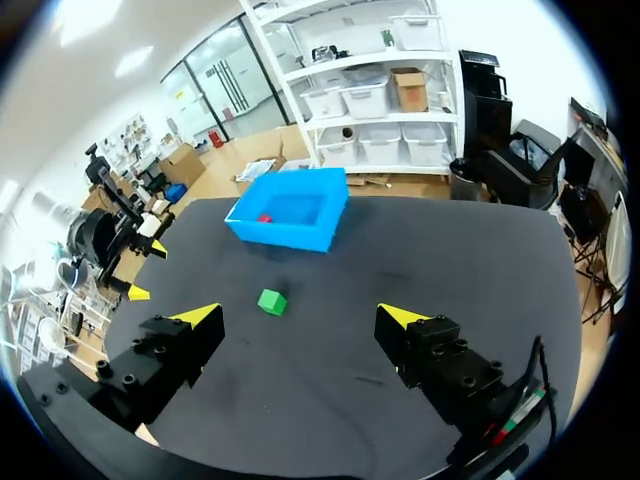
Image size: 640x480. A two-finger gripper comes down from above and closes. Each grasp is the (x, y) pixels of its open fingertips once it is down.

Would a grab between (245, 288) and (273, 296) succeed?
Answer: No

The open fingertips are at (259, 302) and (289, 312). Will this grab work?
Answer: Yes

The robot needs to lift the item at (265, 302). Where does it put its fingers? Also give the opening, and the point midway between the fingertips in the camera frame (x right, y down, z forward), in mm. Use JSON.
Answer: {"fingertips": [[257, 298], [297, 306]], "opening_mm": 79, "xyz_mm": [-53, 112, 331]}

